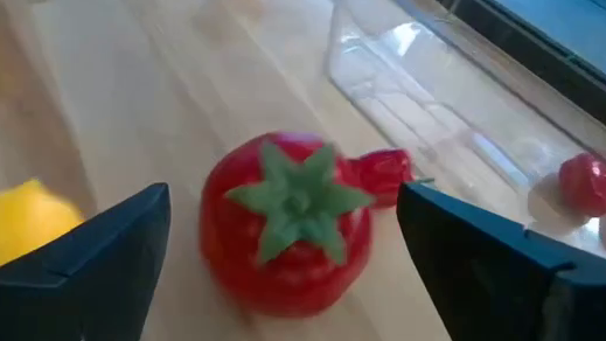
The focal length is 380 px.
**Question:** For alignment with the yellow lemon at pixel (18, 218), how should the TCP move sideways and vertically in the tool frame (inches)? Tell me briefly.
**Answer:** 3.8in to the left and 0.8in down in the gripper's frame.

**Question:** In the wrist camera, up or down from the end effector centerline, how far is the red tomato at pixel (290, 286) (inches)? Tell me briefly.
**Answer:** A correction of 1.4in down.

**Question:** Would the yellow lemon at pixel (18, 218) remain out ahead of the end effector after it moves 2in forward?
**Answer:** nope

